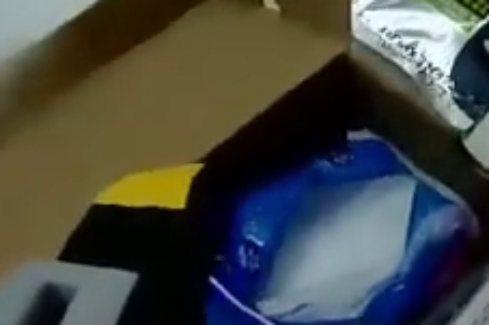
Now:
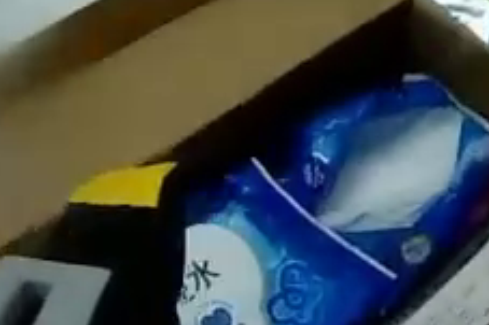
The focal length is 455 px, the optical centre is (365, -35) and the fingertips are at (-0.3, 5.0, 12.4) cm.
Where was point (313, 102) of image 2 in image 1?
[245, 177]
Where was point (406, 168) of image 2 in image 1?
[350, 249]
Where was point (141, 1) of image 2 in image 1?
[71, 46]
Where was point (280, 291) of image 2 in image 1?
out of view
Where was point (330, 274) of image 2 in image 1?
out of view
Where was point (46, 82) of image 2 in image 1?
out of view
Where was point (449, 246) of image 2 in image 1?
out of view
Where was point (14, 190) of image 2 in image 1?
out of view
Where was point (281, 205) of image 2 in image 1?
[214, 294]
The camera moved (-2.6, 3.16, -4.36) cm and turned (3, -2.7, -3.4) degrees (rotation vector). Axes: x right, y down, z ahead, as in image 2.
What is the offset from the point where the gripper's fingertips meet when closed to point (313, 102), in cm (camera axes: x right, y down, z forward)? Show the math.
Same point in image 1: (245, 177)
Lens distortion: too large to triangulate
Estimated depth ≈ 22.4 cm
Right of the camera ≈ -2.7 cm
Down from the camera ≈ 7.0 cm
From the fingertips = (right, down, depth) − fingertips = (-2.7, 7.0, 22.4) − (-0.3, 5.0, 12.4) = (-2.4, 2.0, 10.0) cm
Is that point where the fingertips would close? no
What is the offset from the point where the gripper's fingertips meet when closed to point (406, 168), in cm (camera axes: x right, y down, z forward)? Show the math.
Same point in image 1: (350, 249)
Lens distortion: too large to triangulate
Estimated depth ≈ 20.4 cm
Right of the camera ≈ 2.0 cm
Down from the camera ≈ 9.8 cm
From the fingertips = (right, down, depth) − fingertips = (2.0, 9.8, 20.4) − (-0.3, 5.0, 12.4) = (2.3, 4.8, 8.0) cm
Is that point where the fingertips would close? no
